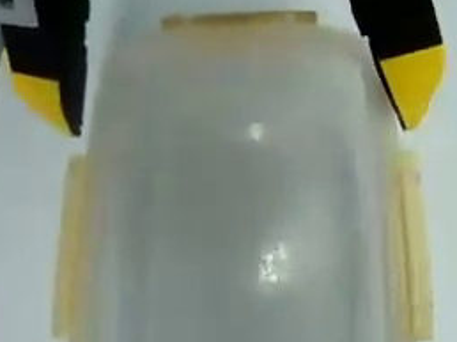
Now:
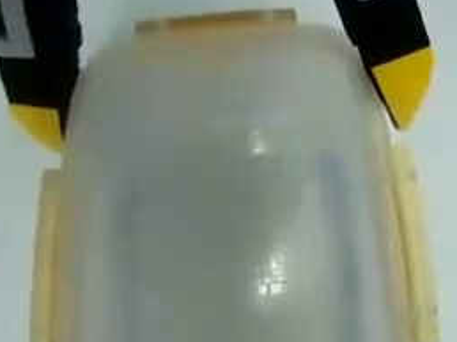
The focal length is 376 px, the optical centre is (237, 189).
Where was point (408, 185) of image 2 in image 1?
moved
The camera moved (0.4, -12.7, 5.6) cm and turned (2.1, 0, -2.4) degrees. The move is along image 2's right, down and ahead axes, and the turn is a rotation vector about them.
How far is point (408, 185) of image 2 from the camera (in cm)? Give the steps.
Same point in image 1: it moved, so can't triangulate
Estimated depth ~ 12.2 cm
